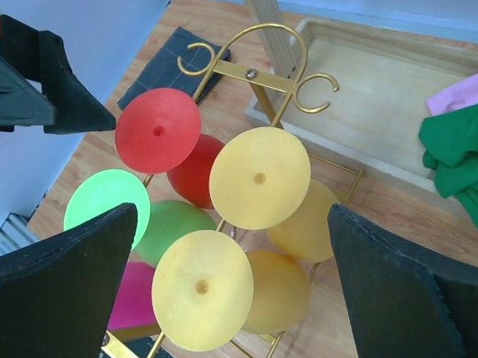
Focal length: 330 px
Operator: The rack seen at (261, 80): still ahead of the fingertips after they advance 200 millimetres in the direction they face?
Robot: No.
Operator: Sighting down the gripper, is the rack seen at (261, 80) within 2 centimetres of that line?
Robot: No.
